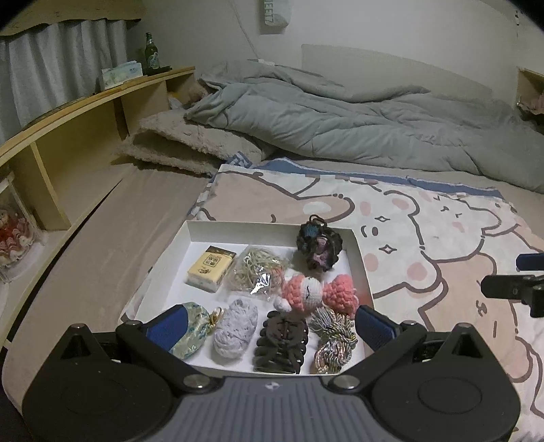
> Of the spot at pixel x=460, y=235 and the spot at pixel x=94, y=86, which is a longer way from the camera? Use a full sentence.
Seen from the camera, of the spot at pixel x=460, y=235 and the spot at pixel x=94, y=86 the further one is the spot at pixel x=94, y=86.
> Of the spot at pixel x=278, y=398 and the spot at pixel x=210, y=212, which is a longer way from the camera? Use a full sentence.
Seen from the camera, of the spot at pixel x=278, y=398 and the spot at pixel x=210, y=212 the further one is the spot at pixel x=210, y=212.
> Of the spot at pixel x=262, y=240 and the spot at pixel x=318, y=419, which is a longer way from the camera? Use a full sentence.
Seen from the camera, of the spot at pixel x=262, y=240 and the spot at pixel x=318, y=419 the further one is the spot at pixel x=262, y=240.
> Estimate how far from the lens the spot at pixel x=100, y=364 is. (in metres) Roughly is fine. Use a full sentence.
The depth of the spot at pixel x=100, y=364 is 0.06 meters.
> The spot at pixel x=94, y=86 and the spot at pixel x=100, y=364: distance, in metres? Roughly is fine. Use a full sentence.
A string stretched from the spot at pixel x=94, y=86 to the spot at pixel x=100, y=364 would measure 1.23 meters.
